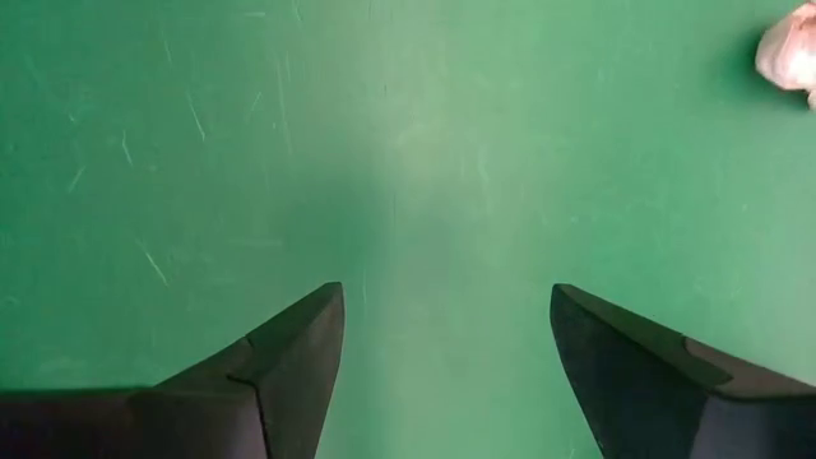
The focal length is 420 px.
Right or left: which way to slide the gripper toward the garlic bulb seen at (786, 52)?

From what I can see, right.

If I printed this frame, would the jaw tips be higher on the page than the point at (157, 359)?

Yes.

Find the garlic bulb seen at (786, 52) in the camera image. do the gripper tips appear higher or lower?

The gripper tips are lower in the camera image.

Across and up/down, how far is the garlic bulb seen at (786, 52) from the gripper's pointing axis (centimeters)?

It's 19.0 centimeters to the right and 6.8 centimeters up in the gripper's frame.

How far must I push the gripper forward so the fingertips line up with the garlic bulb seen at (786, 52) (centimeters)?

14.3 centimeters.

